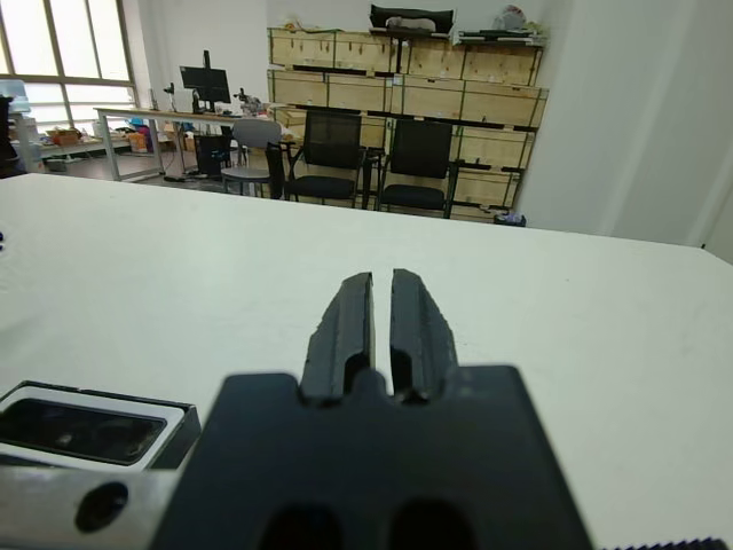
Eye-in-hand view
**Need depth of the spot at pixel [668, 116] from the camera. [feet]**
7

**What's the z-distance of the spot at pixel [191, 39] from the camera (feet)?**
12

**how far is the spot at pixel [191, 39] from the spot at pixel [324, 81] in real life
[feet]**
7

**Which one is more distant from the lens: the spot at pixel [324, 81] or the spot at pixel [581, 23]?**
spot at pixel [324, 81]

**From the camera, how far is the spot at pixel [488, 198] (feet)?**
9

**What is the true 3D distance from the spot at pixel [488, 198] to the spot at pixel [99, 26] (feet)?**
15

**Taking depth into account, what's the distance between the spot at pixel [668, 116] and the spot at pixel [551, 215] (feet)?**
3

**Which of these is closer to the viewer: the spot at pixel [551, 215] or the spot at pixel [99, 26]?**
spot at pixel [551, 215]

